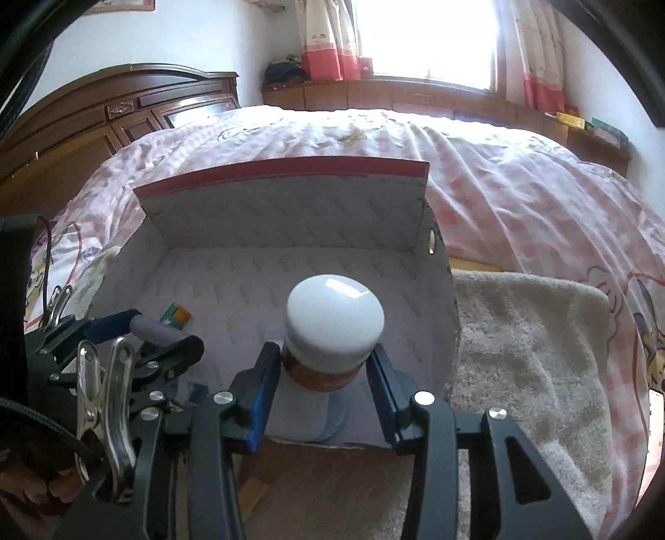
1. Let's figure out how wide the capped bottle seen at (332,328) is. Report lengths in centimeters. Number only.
3.6
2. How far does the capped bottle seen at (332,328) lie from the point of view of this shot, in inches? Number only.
3.6
